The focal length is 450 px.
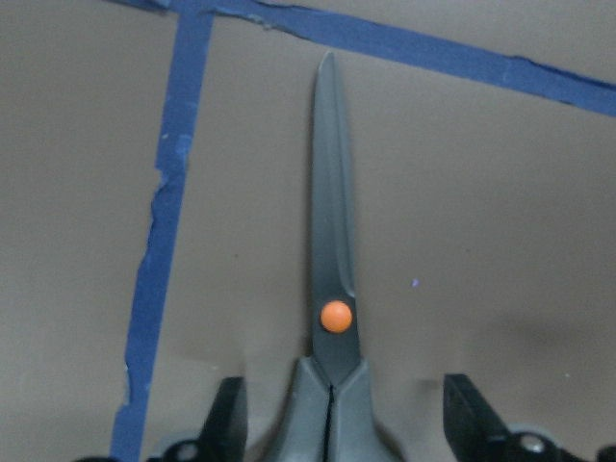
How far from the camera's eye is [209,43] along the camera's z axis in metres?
0.134

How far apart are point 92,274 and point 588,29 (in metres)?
0.177

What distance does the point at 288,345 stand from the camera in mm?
150

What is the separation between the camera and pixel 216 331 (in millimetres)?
147

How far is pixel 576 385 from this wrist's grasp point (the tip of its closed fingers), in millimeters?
85

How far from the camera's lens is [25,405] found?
145mm

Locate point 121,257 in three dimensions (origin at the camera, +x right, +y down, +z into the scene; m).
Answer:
(-0.059, 0.008, 0.141)

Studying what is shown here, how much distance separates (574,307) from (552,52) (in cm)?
8.7

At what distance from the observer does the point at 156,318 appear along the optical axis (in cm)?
14.4

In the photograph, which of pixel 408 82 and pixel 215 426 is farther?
pixel 408 82

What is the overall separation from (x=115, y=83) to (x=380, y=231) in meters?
0.094

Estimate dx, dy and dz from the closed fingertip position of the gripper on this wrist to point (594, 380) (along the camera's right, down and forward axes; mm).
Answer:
(92, -4, 2)

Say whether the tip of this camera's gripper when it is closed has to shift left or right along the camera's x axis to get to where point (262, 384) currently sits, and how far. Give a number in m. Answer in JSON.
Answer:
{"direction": "left", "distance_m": 0.028}

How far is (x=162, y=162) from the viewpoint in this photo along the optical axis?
5.41 inches

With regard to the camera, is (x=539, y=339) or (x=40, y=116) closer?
(x=40, y=116)

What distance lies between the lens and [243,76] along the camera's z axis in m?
0.136

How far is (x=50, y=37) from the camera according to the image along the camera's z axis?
0.129 m

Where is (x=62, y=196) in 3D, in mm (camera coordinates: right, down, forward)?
(-76, -11, 136)

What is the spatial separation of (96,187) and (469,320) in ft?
0.425

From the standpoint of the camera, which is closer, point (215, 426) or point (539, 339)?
point (215, 426)

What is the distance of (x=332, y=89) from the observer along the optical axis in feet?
0.452

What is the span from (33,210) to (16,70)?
0.041 meters

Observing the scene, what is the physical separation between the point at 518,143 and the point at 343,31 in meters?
0.068

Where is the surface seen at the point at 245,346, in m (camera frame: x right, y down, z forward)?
(-0.021, 0.038, 0.149)
